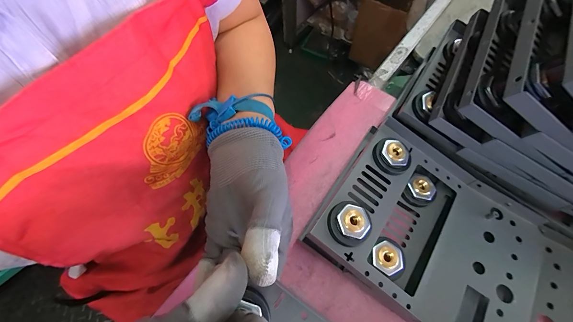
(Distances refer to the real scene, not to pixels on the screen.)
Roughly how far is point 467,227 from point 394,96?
0.607 feet

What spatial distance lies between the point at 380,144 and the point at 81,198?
0.854ft

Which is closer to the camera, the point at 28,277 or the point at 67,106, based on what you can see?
the point at 67,106

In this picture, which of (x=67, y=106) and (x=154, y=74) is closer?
(x=67, y=106)

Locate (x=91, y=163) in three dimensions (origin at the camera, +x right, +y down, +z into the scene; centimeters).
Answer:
(-14.0, 0.2, 19.5)

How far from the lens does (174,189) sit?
0.828ft

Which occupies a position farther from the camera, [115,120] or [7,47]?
[115,120]

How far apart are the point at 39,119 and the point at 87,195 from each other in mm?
63

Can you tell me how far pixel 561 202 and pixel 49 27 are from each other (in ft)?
1.40

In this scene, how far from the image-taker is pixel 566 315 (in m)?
0.24

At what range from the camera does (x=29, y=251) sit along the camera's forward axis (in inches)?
8.08

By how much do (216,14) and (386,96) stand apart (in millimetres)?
230

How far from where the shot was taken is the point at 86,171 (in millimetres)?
196

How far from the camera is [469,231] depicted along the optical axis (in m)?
0.26

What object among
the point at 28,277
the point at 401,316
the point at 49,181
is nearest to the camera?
the point at 49,181

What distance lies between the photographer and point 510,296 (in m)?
0.23

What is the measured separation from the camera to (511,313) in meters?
0.23

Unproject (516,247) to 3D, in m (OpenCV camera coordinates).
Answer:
(0.217, 0.081, 0.257)

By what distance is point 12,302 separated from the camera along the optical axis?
0.95 meters

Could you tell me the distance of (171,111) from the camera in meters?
0.23

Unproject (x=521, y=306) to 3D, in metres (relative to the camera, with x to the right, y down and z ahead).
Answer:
(0.200, 0.124, 0.232)

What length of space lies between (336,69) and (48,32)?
1.29 m

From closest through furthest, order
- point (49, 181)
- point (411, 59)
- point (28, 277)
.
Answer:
point (49, 181) < point (411, 59) < point (28, 277)
